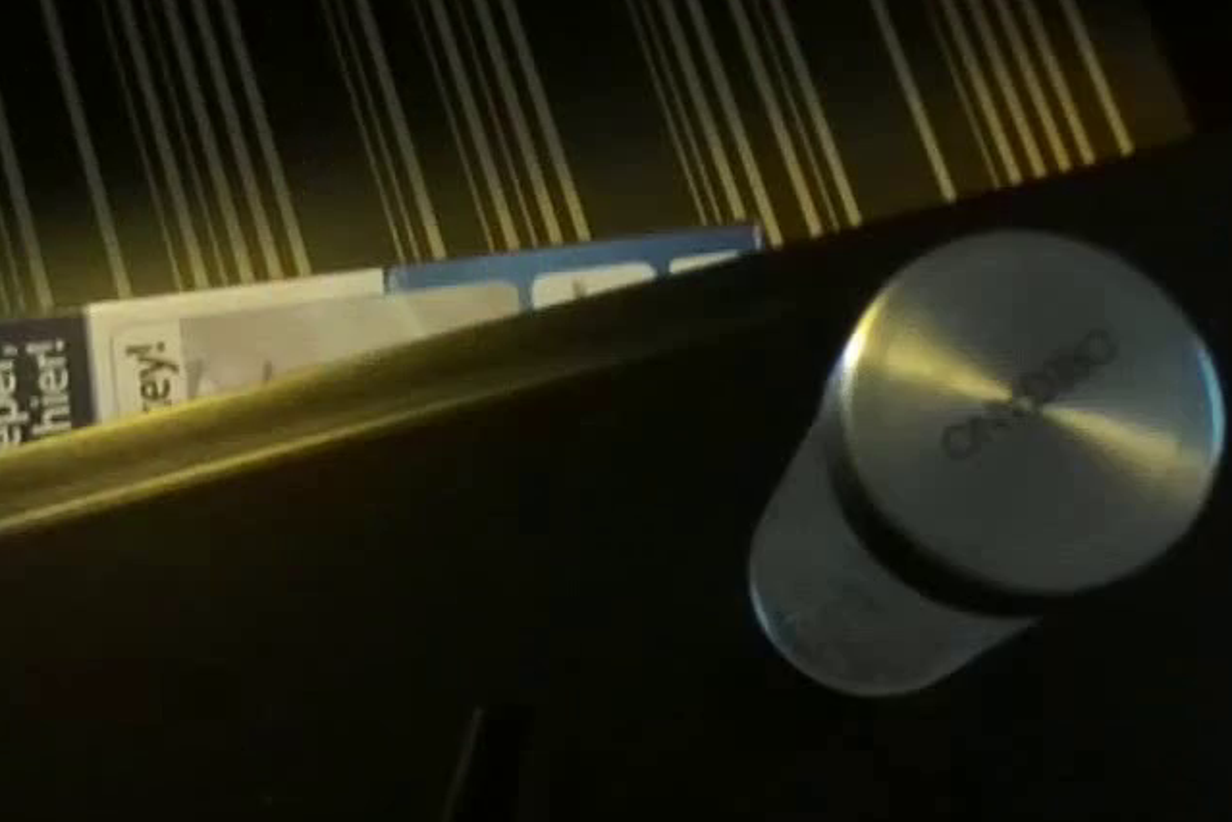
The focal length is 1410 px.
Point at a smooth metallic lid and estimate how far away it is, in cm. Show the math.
Pixel: (1022, 383)
Opposite edges: (862, 317), (1198, 510)
Size in the image = sqrt((1198 - 862)^2 + (510 - 317)^2) = 387 px
Physical size ≈ 4.3 cm
Distance = focal length * physical size / size in the image = 1410 * 4.3 / 387 = 15.7 cm
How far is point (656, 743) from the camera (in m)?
0.24
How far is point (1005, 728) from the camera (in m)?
0.25
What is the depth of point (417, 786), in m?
0.24
